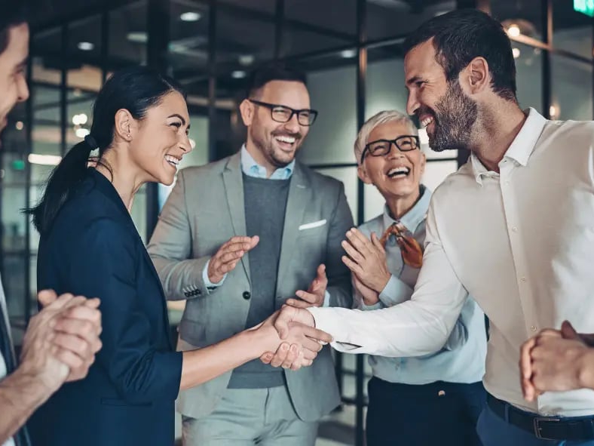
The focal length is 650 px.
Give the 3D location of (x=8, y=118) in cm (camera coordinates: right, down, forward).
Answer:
(-47, -17, 109)

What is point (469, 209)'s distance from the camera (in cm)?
177

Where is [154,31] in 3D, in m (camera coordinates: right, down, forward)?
(-0.98, -1.32, 4.54)

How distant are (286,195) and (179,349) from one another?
74 centimetres

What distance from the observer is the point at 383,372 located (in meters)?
2.27

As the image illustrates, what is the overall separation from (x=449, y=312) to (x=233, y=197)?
95cm

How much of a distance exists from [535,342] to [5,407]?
0.81 metres

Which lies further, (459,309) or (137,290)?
(459,309)

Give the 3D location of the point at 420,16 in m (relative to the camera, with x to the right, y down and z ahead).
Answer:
(0.86, -1.44, 4.51)

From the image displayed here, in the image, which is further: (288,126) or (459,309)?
(288,126)

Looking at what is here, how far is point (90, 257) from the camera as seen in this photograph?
1394 millimetres

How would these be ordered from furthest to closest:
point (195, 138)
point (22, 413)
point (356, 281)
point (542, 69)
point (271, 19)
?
point (195, 138) → point (271, 19) → point (542, 69) → point (356, 281) → point (22, 413)

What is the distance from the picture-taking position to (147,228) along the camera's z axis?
4.81 m

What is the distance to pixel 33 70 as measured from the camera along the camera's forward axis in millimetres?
6037

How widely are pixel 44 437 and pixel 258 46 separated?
17.5 ft

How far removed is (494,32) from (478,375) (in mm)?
1183

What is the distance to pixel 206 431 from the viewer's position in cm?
226

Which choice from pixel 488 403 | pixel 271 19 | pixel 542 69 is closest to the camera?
pixel 488 403

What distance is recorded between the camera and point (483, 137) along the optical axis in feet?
5.74

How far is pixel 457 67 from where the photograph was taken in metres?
1.75

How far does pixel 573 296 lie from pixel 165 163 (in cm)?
109

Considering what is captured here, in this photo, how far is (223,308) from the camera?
234 centimetres

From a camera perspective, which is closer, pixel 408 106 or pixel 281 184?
pixel 408 106
